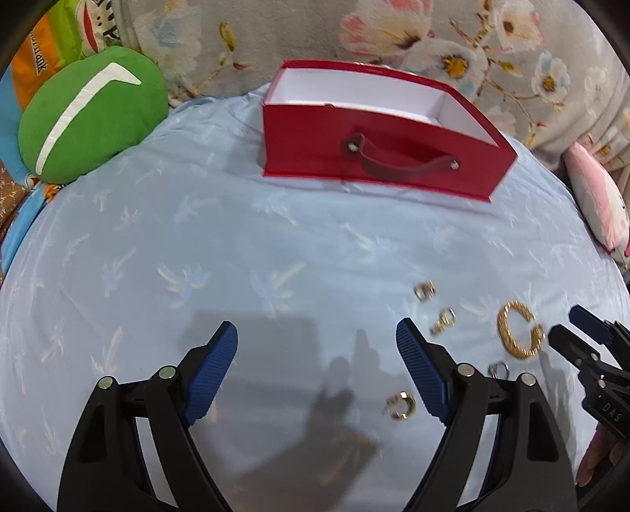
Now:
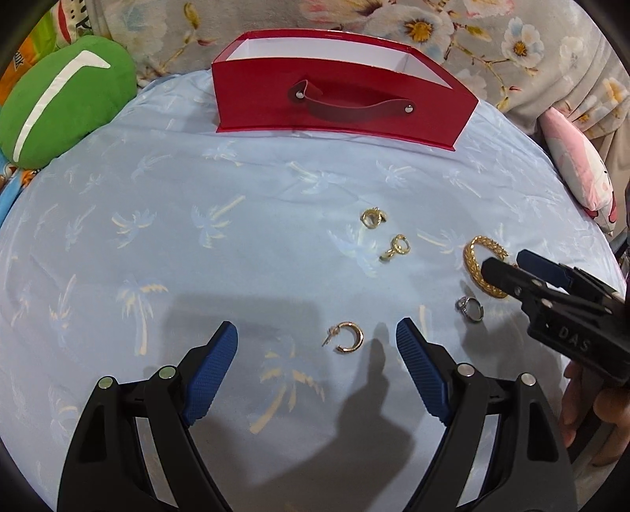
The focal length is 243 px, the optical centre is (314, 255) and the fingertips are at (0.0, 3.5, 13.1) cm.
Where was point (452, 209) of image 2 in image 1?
[489, 273]
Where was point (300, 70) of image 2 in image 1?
[353, 121]
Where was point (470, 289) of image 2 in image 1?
[500, 354]
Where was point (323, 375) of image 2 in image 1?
[382, 437]
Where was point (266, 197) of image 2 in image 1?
[326, 266]
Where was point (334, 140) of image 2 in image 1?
[384, 198]
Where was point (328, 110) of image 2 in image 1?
[382, 169]
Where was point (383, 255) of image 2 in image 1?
[433, 329]
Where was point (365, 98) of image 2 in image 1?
[412, 151]
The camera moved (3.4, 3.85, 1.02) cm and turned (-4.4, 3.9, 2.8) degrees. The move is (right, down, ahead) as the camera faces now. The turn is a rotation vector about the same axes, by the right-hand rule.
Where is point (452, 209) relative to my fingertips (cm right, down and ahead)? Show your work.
Same point in image 1: (489, 273)
Lens distortion: too large to triangulate
Estimated depth ≈ 20.6 cm
Right of the camera ≈ 13.3 cm
Down from the camera ≈ -4.5 cm
Offset = (right, down, depth) − fingertips = (13.3, -4.5, 20.6) − (0.0, 3.5, 13.1) = (13.3, -8.0, 7.5) cm
Between the fingers? no
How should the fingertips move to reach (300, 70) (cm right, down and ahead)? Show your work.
Same point in image 1: (353, 121)
Lens distortion: too large to triangulate
Estimated depth ≈ 19.5 cm
Right of the camera ≈ -1.5 cm
Down from the camera ≈ -18.9 cm
Offset = (right, down, depth) − fingertips = (-1.5, -18.9, 19.5) − (0.0, 3.5, 13.1) = (-1.5, -22.4, 6.4) cm
Between the fingers? no
